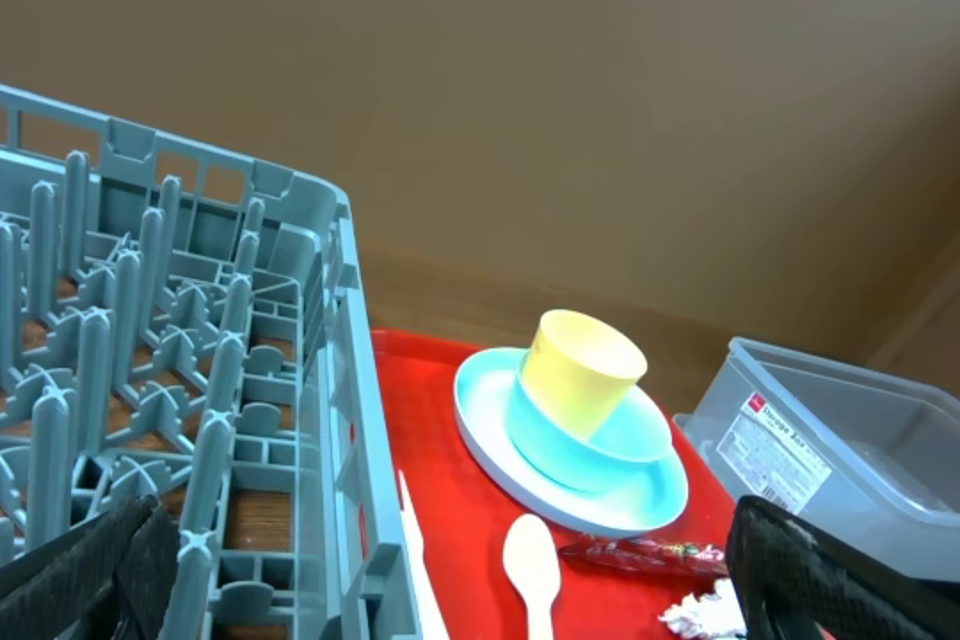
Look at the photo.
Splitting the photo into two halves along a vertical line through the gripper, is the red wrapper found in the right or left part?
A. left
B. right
B. right
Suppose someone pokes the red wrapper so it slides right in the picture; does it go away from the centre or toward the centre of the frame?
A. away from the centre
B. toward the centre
A. away from the centre
